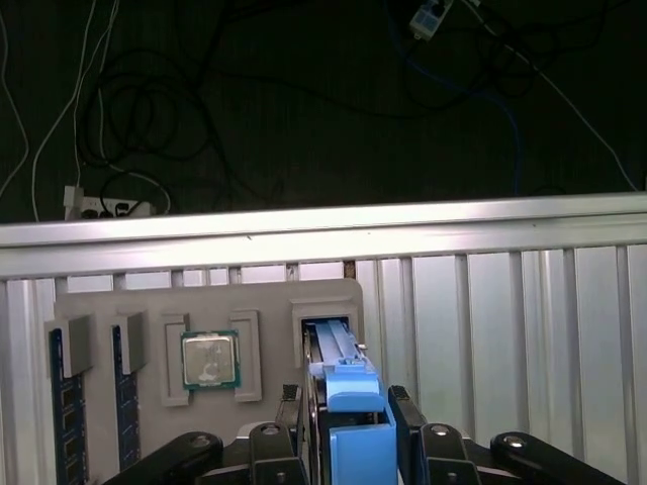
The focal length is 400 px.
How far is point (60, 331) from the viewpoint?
0.244m

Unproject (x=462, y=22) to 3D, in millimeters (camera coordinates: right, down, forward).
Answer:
(393, -637, 1119)

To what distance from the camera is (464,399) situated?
0.284 m

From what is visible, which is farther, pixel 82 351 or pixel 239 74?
pixel 239 74

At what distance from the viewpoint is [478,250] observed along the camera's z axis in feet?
0.932

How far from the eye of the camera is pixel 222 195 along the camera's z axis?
3.600 feet

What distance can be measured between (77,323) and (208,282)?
0.275 feet

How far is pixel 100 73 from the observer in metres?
1.092

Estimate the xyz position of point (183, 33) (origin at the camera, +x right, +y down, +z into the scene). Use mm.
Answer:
(-386, -590, 1092)

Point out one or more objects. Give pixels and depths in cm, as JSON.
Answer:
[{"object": "square silver processor chip", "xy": [210, 360], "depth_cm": 25.6}, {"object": "grey plastic tray", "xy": [274, 304], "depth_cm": 27.0}, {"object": "ribbed aluminium table", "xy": [505, 334], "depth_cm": 28.5}, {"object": "white power strip", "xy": [94, 202], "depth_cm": 107.5}, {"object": "disk", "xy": [343, 349], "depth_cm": 17.8}]

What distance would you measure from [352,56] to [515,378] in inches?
40.79

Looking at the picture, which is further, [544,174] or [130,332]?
[544,174]

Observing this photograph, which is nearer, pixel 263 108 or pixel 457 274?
pixel 457 274

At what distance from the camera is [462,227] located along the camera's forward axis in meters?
0.284

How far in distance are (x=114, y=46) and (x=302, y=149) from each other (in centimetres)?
59.1

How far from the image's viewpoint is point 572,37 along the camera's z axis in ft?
3.726

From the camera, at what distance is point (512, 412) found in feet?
0.936

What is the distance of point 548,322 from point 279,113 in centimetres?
96.2
